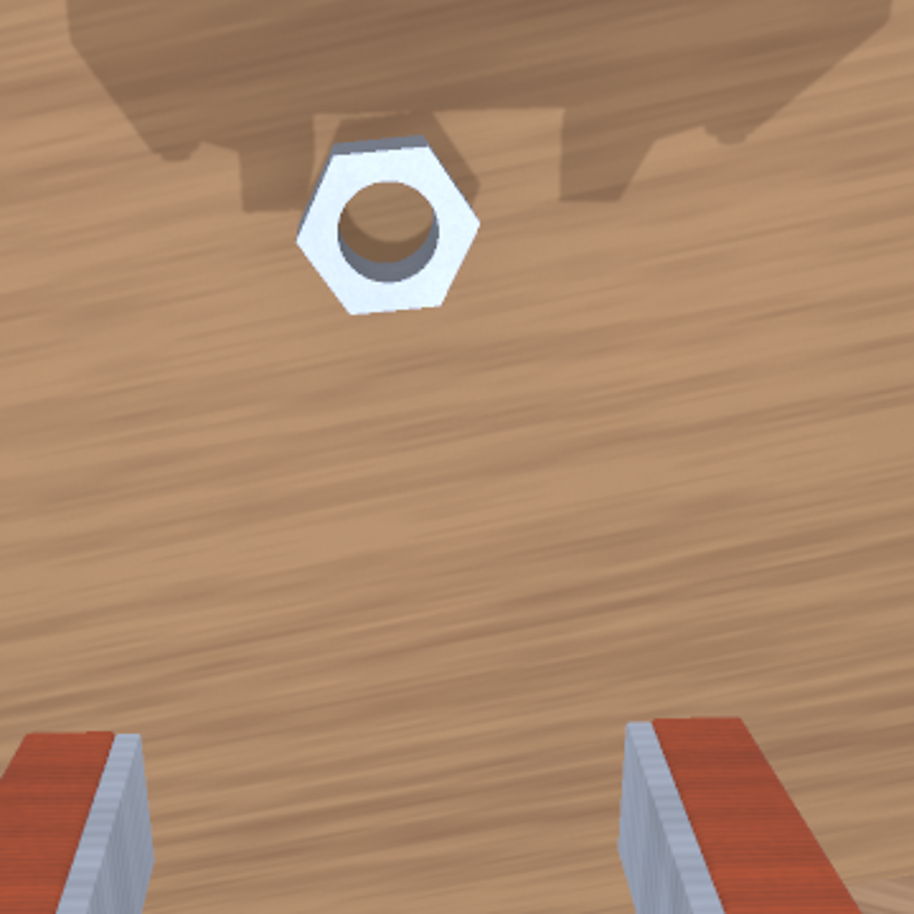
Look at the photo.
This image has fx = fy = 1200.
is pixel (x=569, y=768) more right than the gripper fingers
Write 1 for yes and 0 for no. 1
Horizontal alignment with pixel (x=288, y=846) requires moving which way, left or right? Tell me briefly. Pixel (x=288, y=846) lies to the gripper's left.
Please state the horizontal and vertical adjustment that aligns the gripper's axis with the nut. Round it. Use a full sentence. To point right at the nut, I need to shift 0 centimeters right and 2 centimeters up.
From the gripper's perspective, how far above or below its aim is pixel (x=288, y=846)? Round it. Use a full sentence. In the gripper's frame, pixel (x=288, y=846) sits relative to its pointing line, up or down, at 11 centimeters down.
